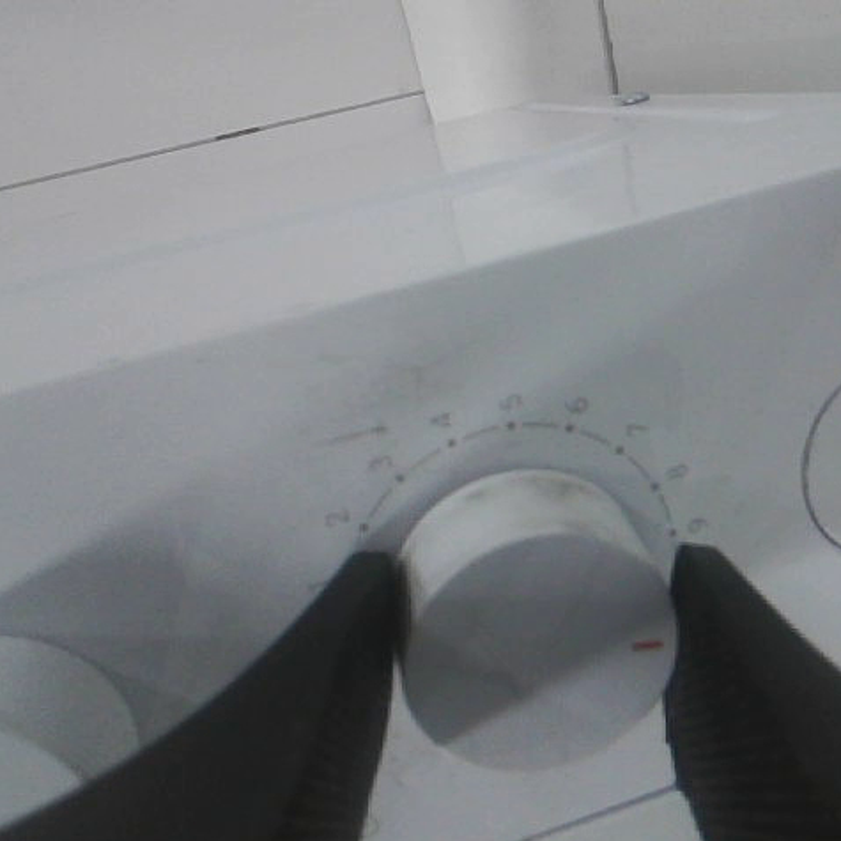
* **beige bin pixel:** Beige bin not visible.
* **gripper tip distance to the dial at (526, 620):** 13 mm.
